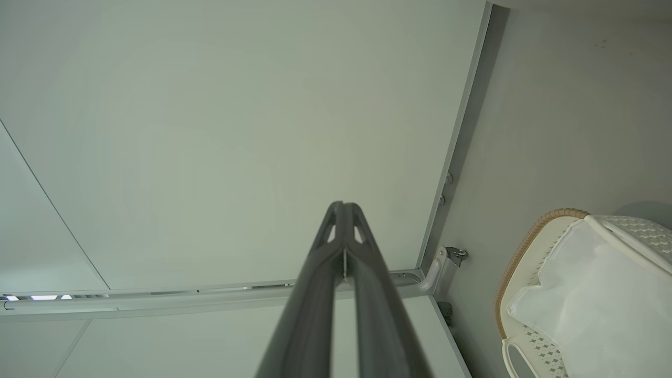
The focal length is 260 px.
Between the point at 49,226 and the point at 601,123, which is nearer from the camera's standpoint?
the point at 601,123

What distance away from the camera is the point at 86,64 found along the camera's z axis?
21.48 inches

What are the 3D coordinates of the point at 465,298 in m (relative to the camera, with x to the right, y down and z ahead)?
(0.420, 0.357, 0.822)

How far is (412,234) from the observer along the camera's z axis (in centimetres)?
92.9

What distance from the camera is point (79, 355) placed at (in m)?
0.69

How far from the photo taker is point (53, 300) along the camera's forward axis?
0.80 metres

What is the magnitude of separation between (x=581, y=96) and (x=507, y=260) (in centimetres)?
39.9

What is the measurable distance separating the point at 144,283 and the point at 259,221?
0.51 metres

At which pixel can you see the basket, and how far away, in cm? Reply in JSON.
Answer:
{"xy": [525, 252], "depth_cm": 42.4}

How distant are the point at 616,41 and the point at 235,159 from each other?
812mm

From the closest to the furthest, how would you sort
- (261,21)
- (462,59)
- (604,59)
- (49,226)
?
(604,59)
(261,21)
(462,59)
(49,226)

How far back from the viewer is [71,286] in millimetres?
854

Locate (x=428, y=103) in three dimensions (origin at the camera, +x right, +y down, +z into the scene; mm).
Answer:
(247, -225, 681)

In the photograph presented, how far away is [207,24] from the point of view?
548mm

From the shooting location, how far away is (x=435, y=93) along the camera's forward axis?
66.9 cm

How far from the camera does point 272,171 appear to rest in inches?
29.33

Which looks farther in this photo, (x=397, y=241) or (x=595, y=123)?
(x=397, y=241)

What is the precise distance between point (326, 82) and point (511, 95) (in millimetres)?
449
